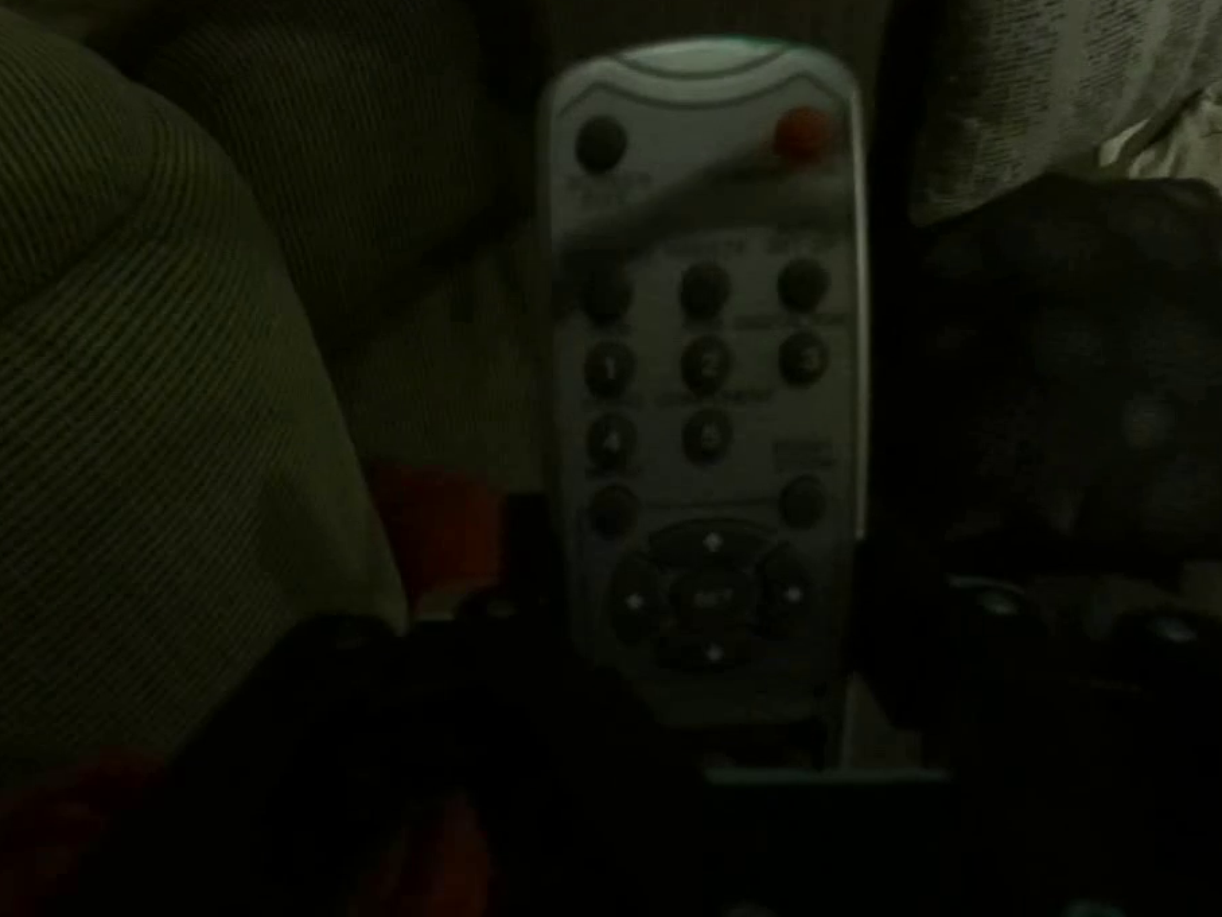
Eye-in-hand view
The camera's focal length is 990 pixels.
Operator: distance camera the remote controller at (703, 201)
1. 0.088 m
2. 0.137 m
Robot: 2
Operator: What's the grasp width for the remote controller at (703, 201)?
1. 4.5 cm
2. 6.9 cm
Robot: 1
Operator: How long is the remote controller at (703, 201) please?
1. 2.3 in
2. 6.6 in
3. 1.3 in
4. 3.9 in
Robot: 4
